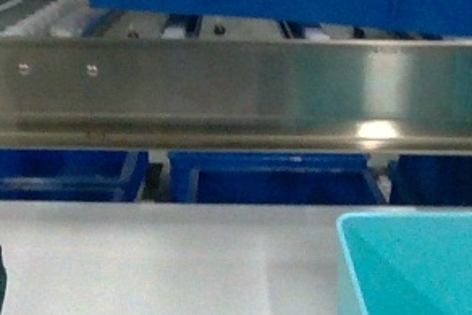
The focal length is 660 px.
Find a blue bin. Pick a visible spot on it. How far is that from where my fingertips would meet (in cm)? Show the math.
Where the fingertips would meet: pixel (275, 263), depth ≈ 10.0 cm
Blue bin: pixel (204, 178), depth ≈ 126.6 cm
Ahead = object depth - fingertip depth = 126.6 - 10.0 = 116.6 cm
Right of the fingertips ≈ -3.6 cm
Down from the fingertips ≈ 10.0 cm
Distance = √(ahead² + right² + down²) = √(116.6² + (-3.6)² + 10.0²) = 117.1 cm
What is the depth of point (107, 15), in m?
0.698
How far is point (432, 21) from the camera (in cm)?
68.4
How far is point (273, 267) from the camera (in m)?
0.543
